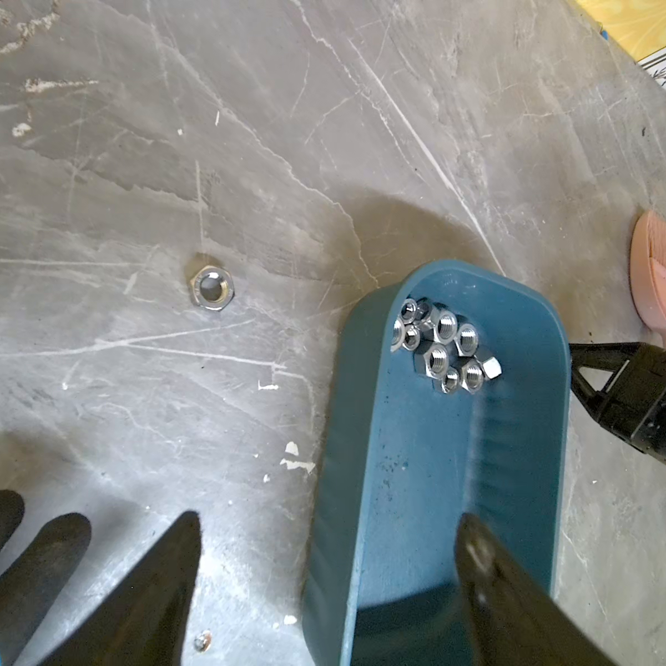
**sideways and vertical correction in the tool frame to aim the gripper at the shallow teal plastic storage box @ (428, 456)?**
7.9 centimeters to the right and 12.0 centimeters down

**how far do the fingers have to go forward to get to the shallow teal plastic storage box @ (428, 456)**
14.3 centimeters

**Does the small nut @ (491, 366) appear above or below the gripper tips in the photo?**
above

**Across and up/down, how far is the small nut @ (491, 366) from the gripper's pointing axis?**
12.9 centimeters to the right and 6.7 centimeters down

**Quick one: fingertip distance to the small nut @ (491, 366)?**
22.9 centimeters

